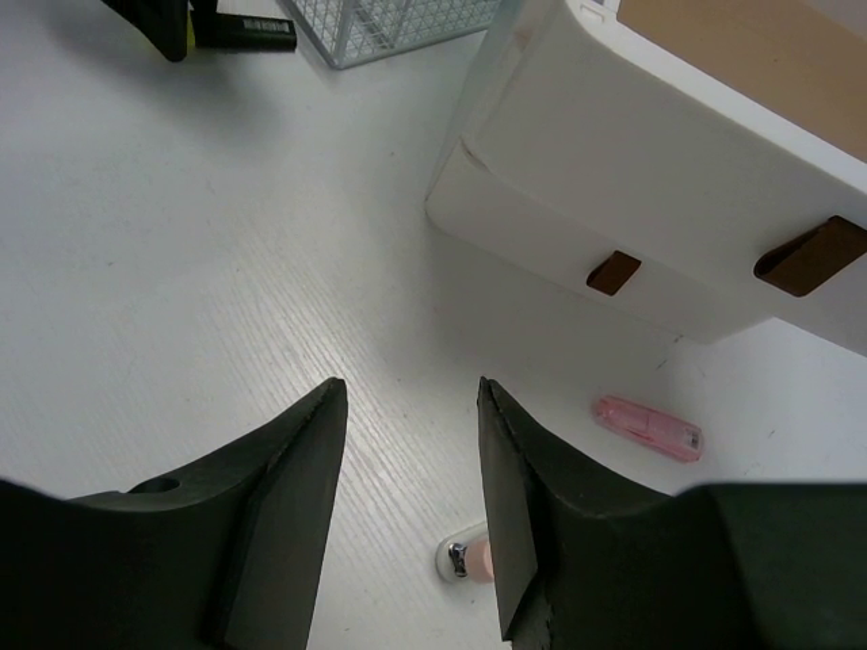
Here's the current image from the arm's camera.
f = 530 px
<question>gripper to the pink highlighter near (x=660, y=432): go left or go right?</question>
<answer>Right.</answer>
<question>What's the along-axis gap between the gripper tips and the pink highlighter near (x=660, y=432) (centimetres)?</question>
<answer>Approximately 10.1 centimetres.</answer>
